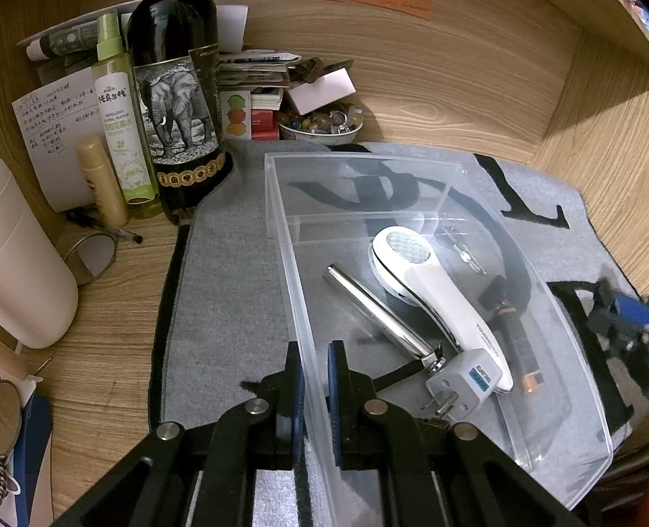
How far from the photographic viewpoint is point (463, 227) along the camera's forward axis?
22.0cm

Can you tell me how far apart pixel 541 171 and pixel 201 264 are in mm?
558

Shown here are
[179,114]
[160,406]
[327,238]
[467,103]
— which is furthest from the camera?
[467,103]

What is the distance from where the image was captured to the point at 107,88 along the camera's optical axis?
0.497ft

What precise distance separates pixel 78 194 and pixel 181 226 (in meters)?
0.139

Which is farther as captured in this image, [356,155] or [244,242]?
[244,242]

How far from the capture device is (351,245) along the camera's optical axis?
0.238 m

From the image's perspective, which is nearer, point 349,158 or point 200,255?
point 349,158

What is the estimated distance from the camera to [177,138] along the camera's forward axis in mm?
182

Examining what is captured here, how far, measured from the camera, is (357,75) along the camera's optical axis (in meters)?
0.338

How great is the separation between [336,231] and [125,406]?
213mm

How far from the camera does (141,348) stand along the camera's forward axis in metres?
0.174

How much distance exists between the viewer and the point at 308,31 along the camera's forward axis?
0.921 ft

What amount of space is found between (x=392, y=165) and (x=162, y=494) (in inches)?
8.87

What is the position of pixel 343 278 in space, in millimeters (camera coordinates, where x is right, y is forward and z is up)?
(13, 199, -10)

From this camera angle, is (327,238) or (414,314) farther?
(327,238)

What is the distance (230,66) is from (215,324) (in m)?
0.225

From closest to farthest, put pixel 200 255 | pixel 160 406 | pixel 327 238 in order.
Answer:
pixel 160 406 → pixel 200 255 → pixel 327 238

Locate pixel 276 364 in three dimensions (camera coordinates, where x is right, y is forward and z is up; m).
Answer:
(-0.030, 0.172, -0.063)

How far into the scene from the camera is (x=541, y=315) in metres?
0.151

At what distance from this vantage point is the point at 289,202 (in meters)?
0.214

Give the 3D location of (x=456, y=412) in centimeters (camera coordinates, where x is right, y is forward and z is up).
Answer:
(7.9, 14.2, -8.6)

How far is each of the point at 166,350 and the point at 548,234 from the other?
1.468 feet
